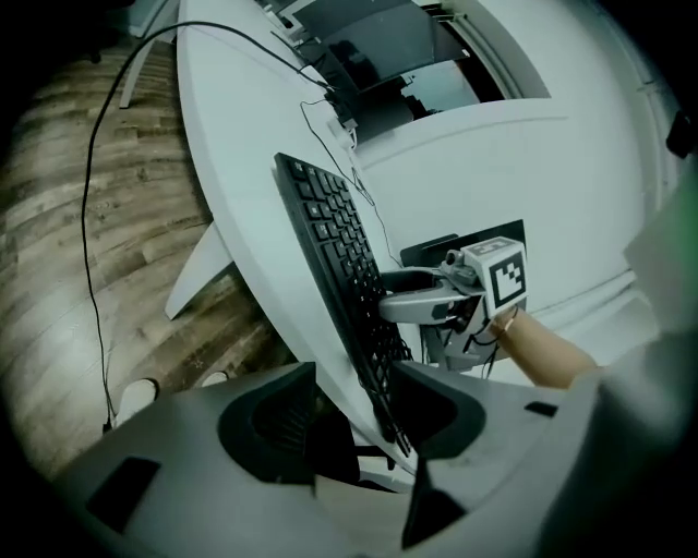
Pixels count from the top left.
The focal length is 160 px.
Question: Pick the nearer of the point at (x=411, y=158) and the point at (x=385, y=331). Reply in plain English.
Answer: The point at (x=385, y=331), I think.

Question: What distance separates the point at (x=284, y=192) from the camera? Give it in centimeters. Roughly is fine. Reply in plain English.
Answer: 14 cm from the camera.

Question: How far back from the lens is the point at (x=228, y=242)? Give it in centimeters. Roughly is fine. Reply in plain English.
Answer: Looks like 10 cm.

